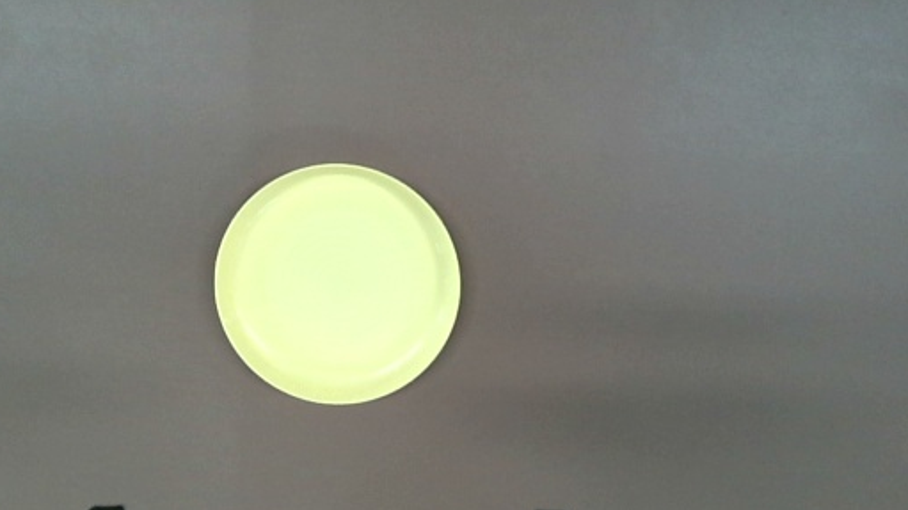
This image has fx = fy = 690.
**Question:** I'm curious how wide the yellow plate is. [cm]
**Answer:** I'd put it at 18.3 centimetres.

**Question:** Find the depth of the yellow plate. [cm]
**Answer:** 52.7 centimetres, roughly.

